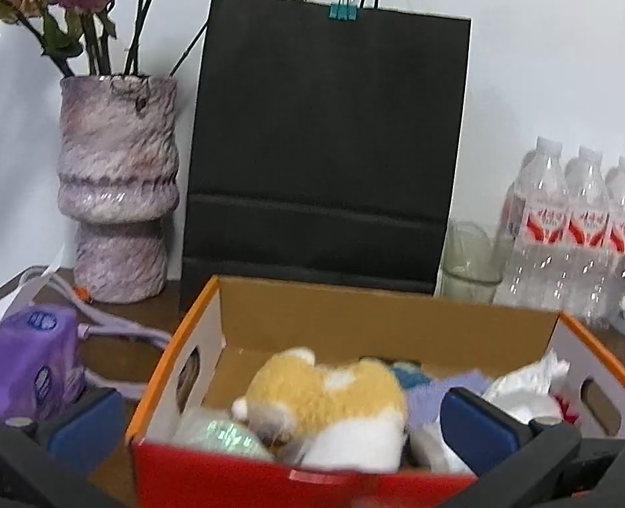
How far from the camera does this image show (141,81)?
1.424 feet

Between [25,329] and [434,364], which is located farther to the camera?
[434,364]

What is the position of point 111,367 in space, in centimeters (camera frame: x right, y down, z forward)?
(-17.1, 9.6, 39.1)

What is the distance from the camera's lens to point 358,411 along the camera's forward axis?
0.903ft

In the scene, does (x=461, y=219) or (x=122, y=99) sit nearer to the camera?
(x=122, y=99)

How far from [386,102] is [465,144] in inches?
6.53

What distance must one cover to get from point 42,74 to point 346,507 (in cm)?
60.0

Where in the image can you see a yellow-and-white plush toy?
[329,403]

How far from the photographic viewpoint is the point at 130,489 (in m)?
0.264

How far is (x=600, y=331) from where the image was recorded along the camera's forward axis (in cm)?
58.0

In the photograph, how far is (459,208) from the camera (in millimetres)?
594

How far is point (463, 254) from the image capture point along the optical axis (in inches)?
22.31

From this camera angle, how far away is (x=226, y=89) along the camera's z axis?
1.455 feet

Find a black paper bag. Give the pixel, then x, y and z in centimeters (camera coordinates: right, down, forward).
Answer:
(329, 142), at (1.6, -10.5, 46.2)

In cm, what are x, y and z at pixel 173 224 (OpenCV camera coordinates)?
(-16.4, -3.6, 57.1)

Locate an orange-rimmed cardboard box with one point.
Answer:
(601, 350)

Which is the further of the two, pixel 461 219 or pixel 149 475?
pixel 461 219

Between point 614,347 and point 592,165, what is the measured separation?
0.748 feet

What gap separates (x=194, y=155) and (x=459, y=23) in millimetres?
282

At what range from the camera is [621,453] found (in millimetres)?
77
